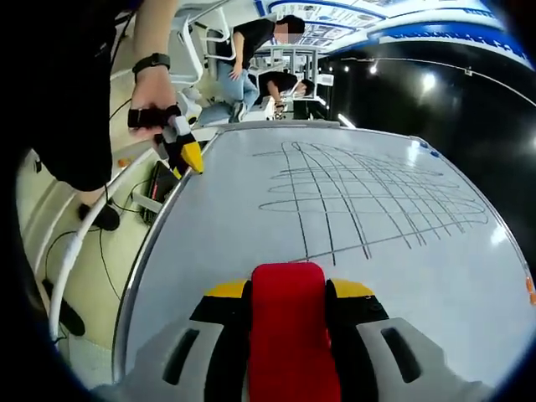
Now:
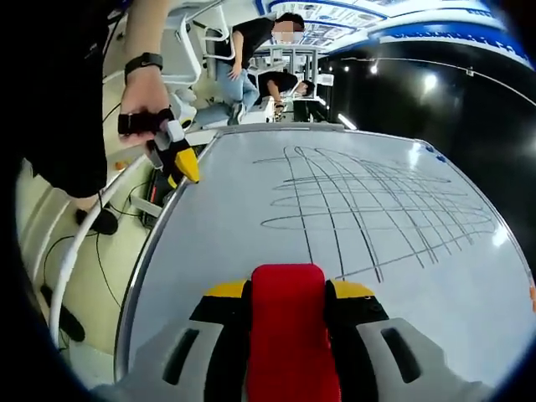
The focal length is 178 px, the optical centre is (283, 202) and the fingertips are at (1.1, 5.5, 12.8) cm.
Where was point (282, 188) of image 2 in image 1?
[279, 178]
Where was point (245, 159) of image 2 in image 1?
[245, 153]
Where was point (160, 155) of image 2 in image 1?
[167, 148]
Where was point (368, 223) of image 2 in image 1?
[358, 207]
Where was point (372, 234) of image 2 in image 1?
[361, 217]
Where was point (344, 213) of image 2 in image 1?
[335, 199]
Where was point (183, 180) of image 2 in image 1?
[188, 171]
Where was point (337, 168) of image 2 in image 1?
[331, 161]
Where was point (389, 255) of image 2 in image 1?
[377, 236]
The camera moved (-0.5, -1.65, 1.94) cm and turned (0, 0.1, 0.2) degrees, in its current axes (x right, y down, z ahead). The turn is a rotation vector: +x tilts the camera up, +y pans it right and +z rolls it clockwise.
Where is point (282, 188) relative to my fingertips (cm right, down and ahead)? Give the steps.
Match in image 1: (279, 178)
Lens distortion: too large to triangulate
Depth by eye ≈ 22.2 cm
Right of the camera = (x - centre x) × depth / focal length = (282 - 283) × 22.2 / 178 = -0.1 cm
Down from the camera = (y - centre y) × depth / focal length = (188 - 202) × 22.2 / 178 = -1.7 cm
Offset = (right, down, depth) - fingertips = (-0.1, -1.7, 22.2) - (1.1, 5.5, 12.8) = (-1.2, -7.2, 9.4) cm
Between the fingers? no
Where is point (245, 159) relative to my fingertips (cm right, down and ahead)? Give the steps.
Match in image 1: (245, 153)
Lens distortion: small
With the camera's turn undone = (245, 153) rotated by (0, -0.1, -0.2) degrees = (245, 153)
Shift in y = 153 - 159 = -6 px, too small to triangulate
Depth by eye ≈ 28.6 cm
Right of the camera ≈ -6.3 cm
Down from the camera ≈ -7.3 cm
Offset = (right, down, depth) - fingertips = (-6.3, -7.3, 28.6) - (1.1, 5.5, 12.8) = (-7.4, -12.8, 15.8) cm
Between the fingers? no
